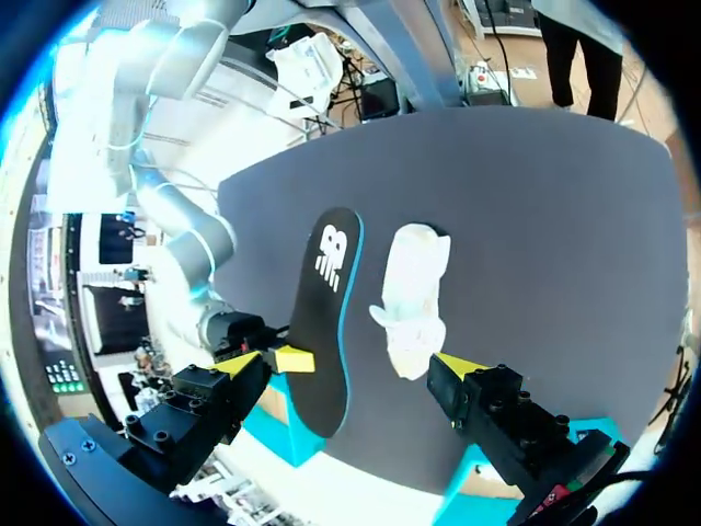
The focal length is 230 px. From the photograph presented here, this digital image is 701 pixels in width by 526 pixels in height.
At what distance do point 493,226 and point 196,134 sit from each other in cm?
492.6

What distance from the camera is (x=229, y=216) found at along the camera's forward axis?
831 mm

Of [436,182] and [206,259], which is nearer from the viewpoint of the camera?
[206,259]

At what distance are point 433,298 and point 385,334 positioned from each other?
174mm

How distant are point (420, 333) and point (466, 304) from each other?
128 millimetres

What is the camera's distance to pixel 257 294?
724mm

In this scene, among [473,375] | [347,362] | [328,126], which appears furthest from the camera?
[328,126]

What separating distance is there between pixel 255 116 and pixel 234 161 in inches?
23.37

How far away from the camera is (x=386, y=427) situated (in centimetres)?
47.2

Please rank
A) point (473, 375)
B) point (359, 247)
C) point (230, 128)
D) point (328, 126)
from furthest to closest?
point (230, 128)
point (328, 126)
point (359, 247)
point (473, 375)

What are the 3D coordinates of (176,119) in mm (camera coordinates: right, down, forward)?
(-2990, -2584, 2559)

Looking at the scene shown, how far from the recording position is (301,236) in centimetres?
60.6

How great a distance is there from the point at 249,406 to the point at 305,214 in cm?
55.4

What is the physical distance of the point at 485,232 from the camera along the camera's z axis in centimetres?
36.4

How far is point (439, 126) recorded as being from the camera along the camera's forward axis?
0.397m

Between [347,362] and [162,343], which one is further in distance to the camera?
[162,343]

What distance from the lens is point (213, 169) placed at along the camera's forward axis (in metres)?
2.642

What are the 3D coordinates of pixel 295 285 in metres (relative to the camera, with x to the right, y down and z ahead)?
(-0.146, 0.047, 0.624)

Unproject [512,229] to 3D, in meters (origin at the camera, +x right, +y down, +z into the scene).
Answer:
(0.292, -0.069, 0.336)

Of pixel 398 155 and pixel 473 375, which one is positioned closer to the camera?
pixel 473 375

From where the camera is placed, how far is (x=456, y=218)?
1.296 ft

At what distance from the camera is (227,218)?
2.763ft

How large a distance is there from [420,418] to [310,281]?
16.97 inches
